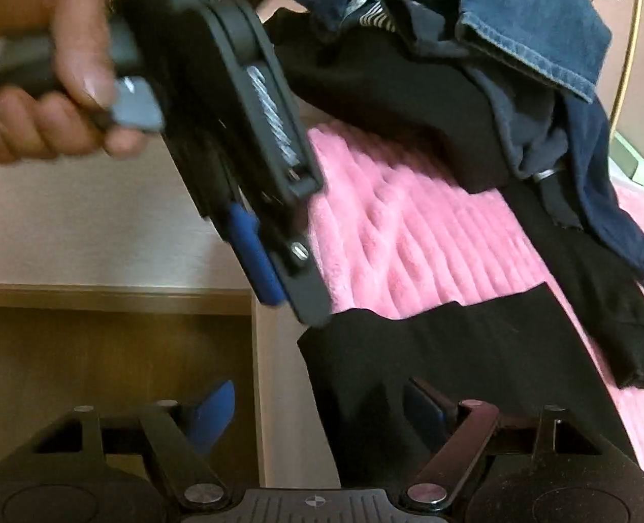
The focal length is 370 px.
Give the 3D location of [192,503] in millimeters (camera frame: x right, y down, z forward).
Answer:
(-20, 38, 48)

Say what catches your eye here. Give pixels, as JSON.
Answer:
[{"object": "pink blanket", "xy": [407, 226]}, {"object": "black garment", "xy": [458, 357]}]

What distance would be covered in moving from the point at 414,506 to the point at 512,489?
0.056 feet

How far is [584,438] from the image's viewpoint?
0.207 ft

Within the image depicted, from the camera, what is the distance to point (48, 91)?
0.101 metres

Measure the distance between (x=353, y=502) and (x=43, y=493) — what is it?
0.172ft

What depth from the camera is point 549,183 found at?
321 millimetres

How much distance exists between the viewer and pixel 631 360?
0.614ft

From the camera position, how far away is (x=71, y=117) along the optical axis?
0.106m

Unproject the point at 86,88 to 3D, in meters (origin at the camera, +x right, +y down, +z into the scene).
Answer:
(-0.077, -0.059, 0.099)

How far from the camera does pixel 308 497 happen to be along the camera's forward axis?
5.3 cm

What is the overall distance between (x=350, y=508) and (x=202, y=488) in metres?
0.025

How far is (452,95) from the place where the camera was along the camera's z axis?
0.272 metres

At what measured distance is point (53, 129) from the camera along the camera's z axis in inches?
4.10
